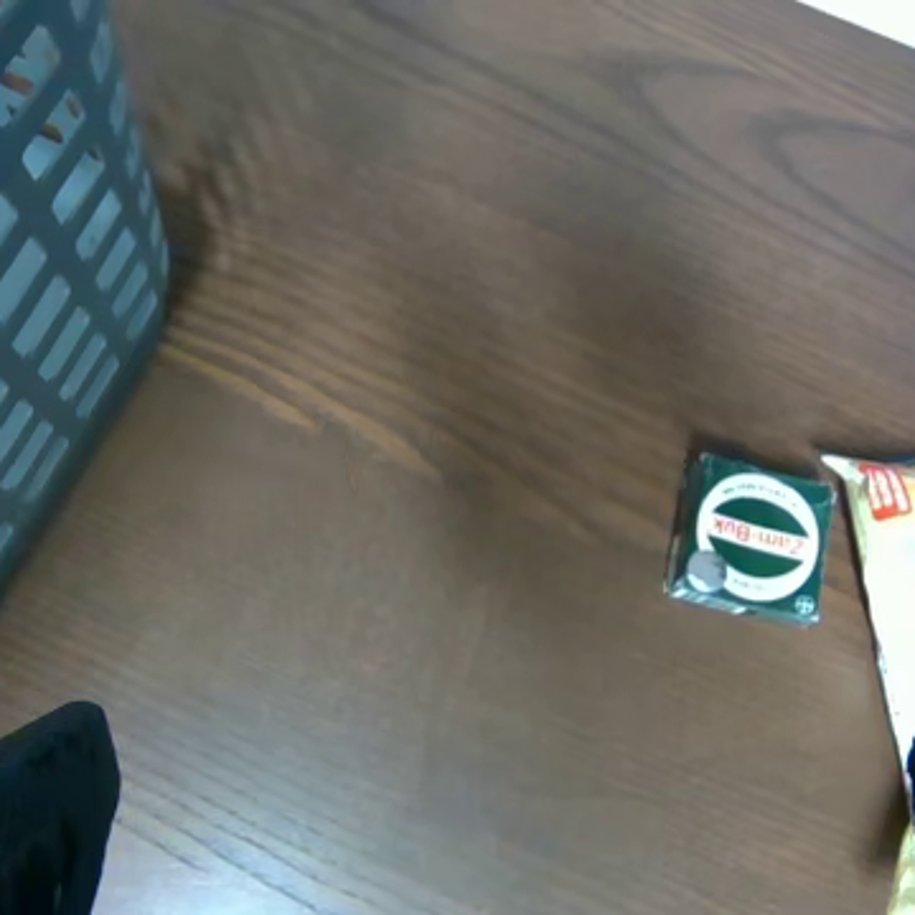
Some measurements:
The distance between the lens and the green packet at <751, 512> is 0.36 m.
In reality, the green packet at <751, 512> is 0.06 m wide.
